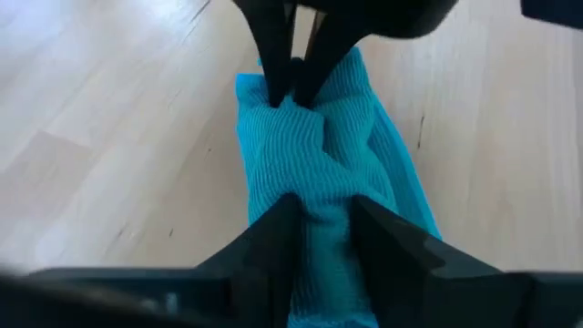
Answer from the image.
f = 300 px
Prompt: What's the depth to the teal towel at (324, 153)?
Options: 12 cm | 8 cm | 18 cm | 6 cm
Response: 12 cm

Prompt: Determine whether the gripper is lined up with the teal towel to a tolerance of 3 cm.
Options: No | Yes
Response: Yes

